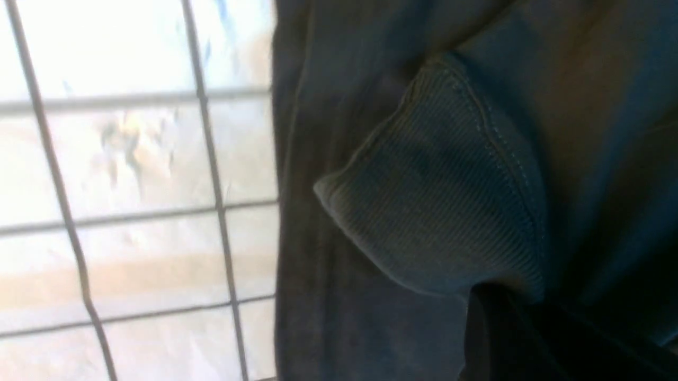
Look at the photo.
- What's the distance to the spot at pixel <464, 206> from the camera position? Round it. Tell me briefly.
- In this image, the depth of the spot at pixel <464, 206> is roughly 0.14m.
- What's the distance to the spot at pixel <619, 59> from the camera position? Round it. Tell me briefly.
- In this image, the depth of the spot at pixel <619, 59> is roughly 0.15m.
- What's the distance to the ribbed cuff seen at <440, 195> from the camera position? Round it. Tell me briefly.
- In this image, the depth of the ribbed cuff seen at <440, 195> is roughly 0.14m.
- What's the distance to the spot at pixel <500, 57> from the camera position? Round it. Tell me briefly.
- In this image, the depth of the spot at pixel <500, 57> is roughly 0.14m.
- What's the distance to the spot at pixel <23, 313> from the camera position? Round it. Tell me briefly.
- In this image, the depth of the spot at pixel <23, 313> is roughly 0.16m.
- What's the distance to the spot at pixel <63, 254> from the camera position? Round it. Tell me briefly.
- In this image, the depth of the spot at pixel <63, 254> is roughly 0.16m.
